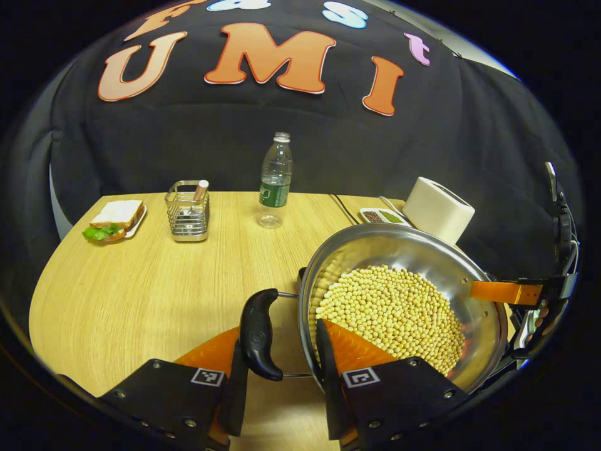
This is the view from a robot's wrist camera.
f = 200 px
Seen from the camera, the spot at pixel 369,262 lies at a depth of 25.7 centimeters.
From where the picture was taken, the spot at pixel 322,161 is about 69.3 centimeters away.
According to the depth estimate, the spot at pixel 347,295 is 21.3 centimeters from the camera.
